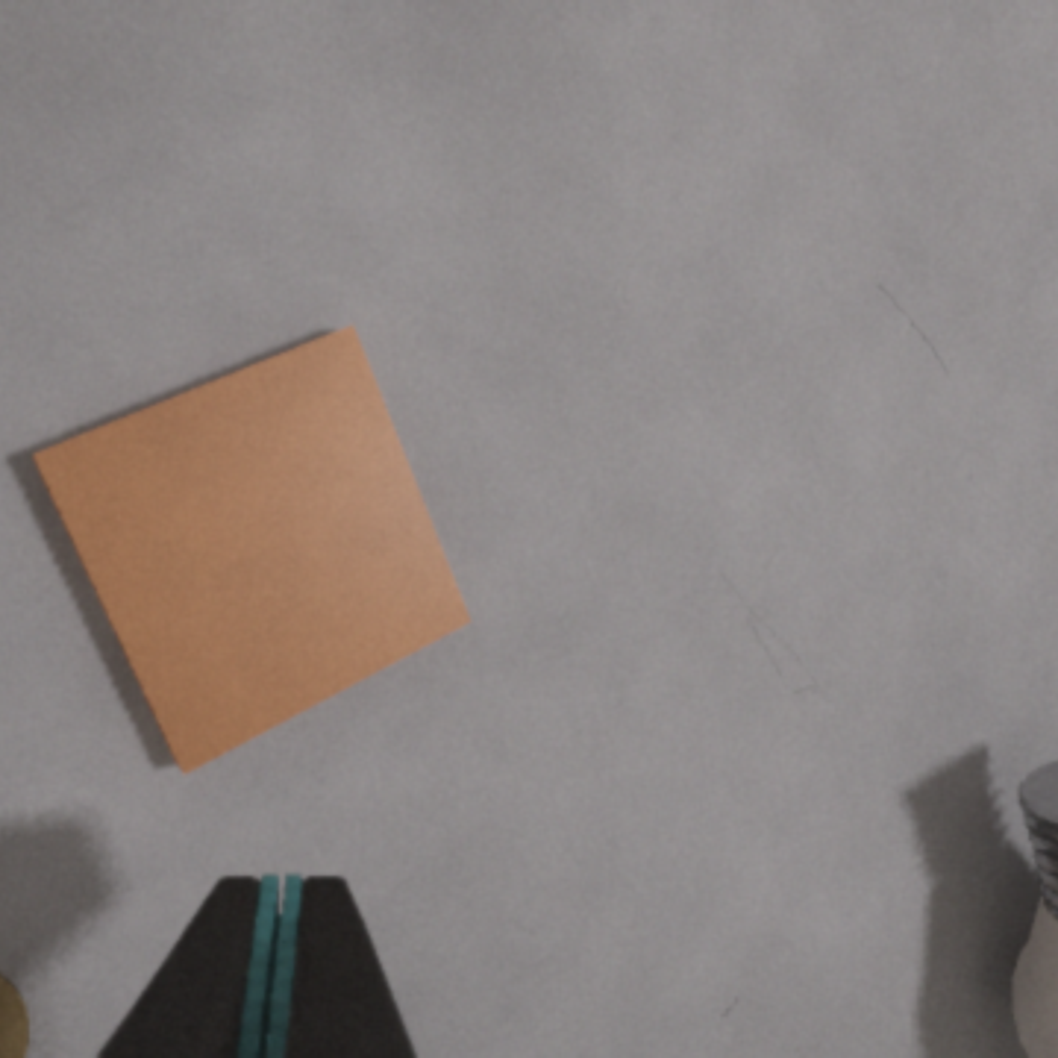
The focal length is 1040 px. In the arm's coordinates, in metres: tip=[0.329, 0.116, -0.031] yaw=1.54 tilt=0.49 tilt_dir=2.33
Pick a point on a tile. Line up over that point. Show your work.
Tile: pixel (257, 545)
Spot straight below the gripper: (215, 823)
Gap right in the image ≈ 0.006 m
Gap up in the image ≈ 0.045 m
Image right, in the arm's axes = (cos(yaw), sin(yaw)) = (cos(1.54), sin(1.54)) = (0.031, 1.000)
Image up, in the arm's axes = (-sin(yaw), cos(yaw)) = (-1.000, 0.031)
Move = gap right * image right + gap up * image up = 0.006 * (0.031, 1.000) + 0.045 * (-1.000, 0.031) = (-0.045, 0.007) m
Target = tip + move = (0.329, 0.116) + (-0.045, 0.007) = (0.284, 0.123) m
Distance to move = sqrt((-0.045)^2 + 0.007^2) = 0.046 m
Lined up already (within 0.02 m)? 0.046 >= 0.02, so no
